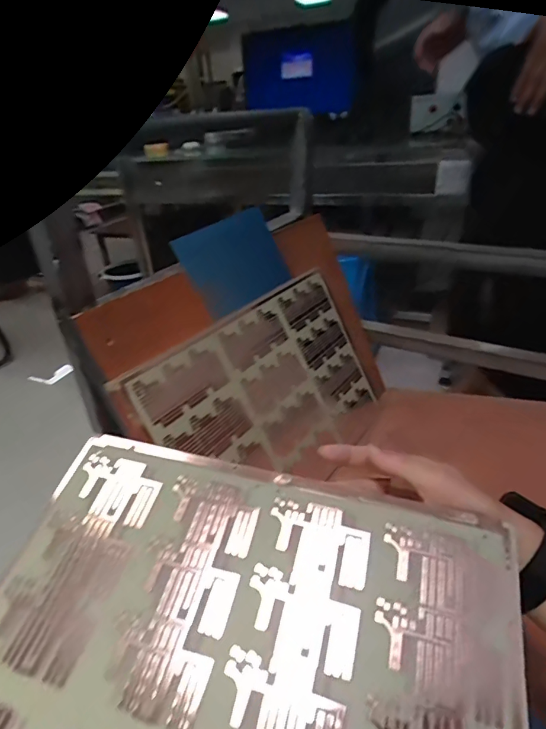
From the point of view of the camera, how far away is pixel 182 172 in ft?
5.081

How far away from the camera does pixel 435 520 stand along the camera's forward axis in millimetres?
311

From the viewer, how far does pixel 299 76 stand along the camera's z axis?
5.092 feet

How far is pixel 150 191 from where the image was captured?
5.296 feet

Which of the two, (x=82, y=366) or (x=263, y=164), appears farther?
(x=263, y=164)

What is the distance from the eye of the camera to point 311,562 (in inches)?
11.76

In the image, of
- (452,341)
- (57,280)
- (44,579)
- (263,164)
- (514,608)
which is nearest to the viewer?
(514,608)

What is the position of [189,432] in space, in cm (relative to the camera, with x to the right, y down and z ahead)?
(-11.7, 9.5, 60.5)

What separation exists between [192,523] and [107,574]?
66 mm

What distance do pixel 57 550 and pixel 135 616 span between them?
82mm

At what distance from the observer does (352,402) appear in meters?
0.903

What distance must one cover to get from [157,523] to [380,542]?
16.4 cm

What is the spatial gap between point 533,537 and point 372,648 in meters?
0.140

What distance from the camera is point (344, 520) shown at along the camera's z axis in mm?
318

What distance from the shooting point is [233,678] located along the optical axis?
0.258 meters

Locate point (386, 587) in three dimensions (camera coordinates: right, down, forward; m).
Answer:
(0.075, 0.147, 0.285)

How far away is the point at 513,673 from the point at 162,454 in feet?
0.922

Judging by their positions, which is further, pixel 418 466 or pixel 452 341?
pixel 452 341

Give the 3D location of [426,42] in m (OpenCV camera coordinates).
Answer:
(0.305, -0.641, 0.860)

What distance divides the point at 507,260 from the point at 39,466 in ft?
7.970

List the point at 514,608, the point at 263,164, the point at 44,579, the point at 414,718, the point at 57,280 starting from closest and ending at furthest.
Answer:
the point at 414,718 → the point at 514,608 → the point at 44,579 → the point at 57,280 → the point at 263,164

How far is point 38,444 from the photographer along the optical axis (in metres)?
2.364

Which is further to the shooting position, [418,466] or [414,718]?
[418,466]
